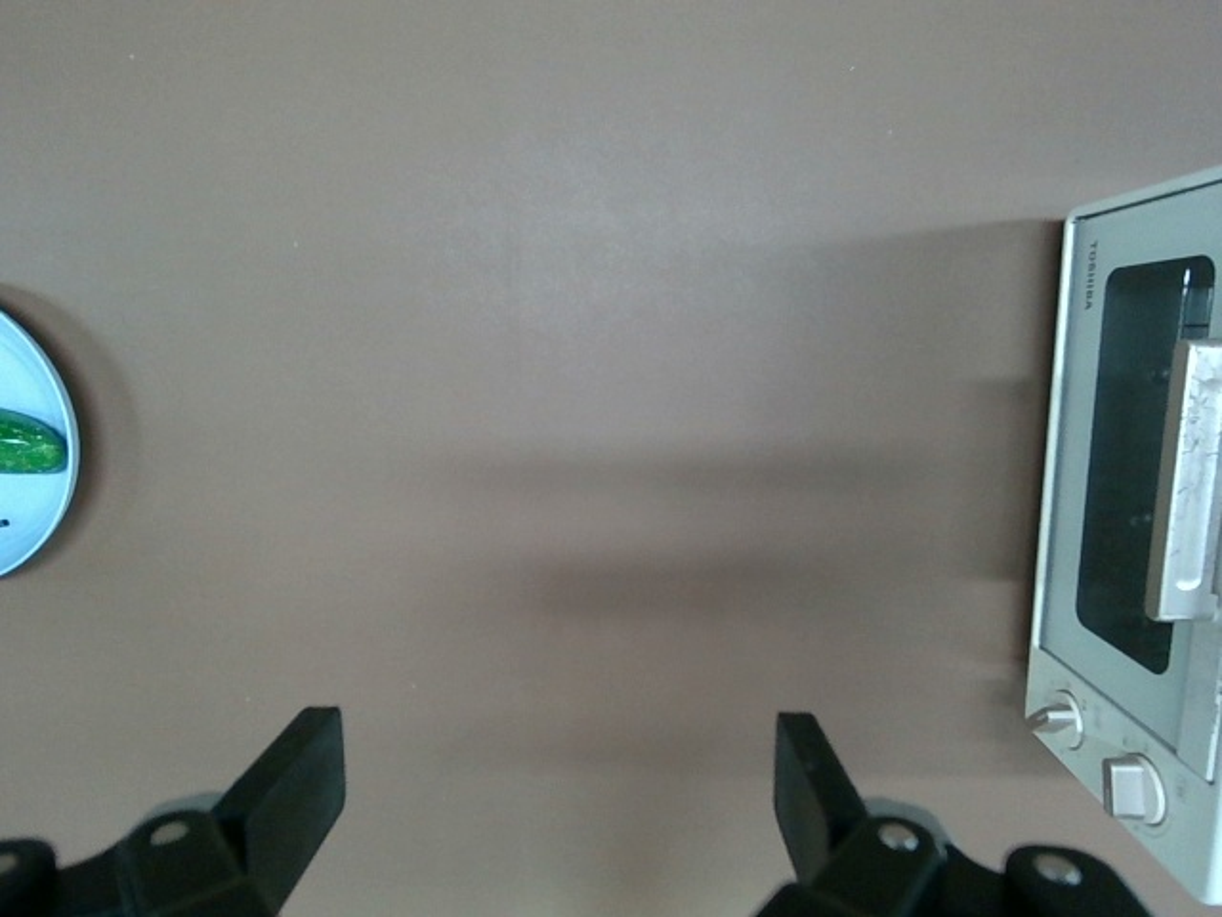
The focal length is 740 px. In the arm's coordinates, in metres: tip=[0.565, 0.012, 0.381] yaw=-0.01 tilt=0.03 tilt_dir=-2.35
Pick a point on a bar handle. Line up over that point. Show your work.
Bar handle: pixel (1186, 478)
Where the gripper would land: (619, 454)
Offset right in the image ≈ 0.270 m
Offset up in the image ≈ 0.013 m (measured parallel to the ground, though from here the point appears below the landing spot)
Image right, in the arm's axes = (cos(yaw), sin(yaw)) = (cos(-0.01), sin(-0.01)) = (1.000, -0.010)
Image up, in the arm's axes = (-sin(yaw), cos(yaw)) = (0.010, 1.000)
Move = offset right × image right + offset up × image up = 0.270 × (1.000, -0.010) + 0.013 × (0.010, 1.000) = (0.270, 0.010) m
Target = tip + move = (0.565, 0.012) + (0.270, 0.010) = (0.835, 0.022) m
Distance to move = √(0.270² + 0.010²) = 0.270 m
Lined up before moving (within 0.02 m)? 0.270 ≥ 0.02, so no
